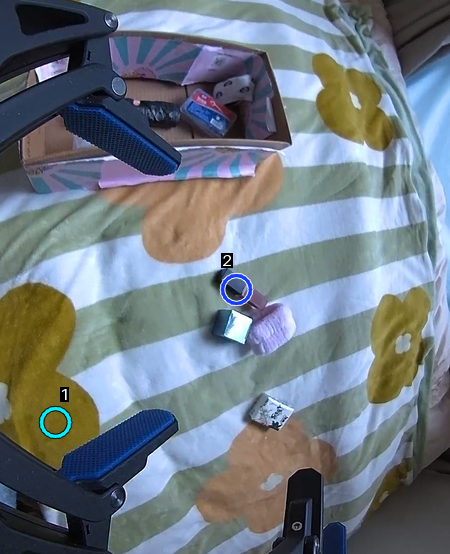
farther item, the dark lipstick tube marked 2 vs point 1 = the dark lipstick tube marked 2
